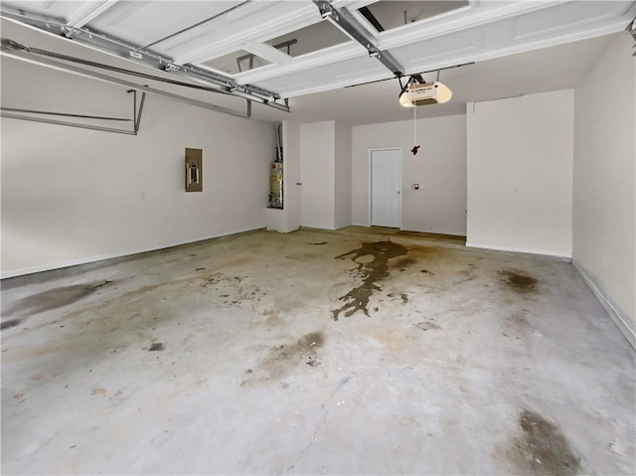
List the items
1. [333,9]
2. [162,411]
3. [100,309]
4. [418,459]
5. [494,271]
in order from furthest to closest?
[494,271]
[100,309]
[333,9]
[162,411]
[418,459]

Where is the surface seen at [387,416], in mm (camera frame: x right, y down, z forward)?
(383, 991, 1726)

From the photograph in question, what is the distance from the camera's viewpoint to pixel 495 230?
5.64m

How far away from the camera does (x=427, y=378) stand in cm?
206

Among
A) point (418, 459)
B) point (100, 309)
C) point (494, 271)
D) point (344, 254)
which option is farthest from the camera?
point (344, 254)

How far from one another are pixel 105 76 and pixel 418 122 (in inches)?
239

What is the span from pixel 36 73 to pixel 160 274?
3049mm

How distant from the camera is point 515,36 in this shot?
108 inches

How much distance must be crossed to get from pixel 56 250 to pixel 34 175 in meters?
1.05

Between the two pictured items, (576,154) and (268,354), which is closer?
(268,354)

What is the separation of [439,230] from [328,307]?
5.02 meters

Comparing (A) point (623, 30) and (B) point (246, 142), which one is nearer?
(A) point (623, 30)

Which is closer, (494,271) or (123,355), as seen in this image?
(123,355)

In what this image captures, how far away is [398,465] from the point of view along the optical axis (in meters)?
1.43

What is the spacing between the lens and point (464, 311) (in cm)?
309

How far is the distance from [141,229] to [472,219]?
5.95m

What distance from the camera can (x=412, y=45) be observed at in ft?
9.46

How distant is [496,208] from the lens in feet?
18.3

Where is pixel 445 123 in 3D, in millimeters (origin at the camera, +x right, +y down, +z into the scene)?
(2861, -2561, 6980)

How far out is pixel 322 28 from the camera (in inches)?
113

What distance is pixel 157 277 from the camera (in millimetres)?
4246

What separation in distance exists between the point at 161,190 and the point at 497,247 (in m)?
6.17

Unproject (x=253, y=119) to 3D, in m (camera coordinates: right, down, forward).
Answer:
(-1.49, -2.75, 7.25)
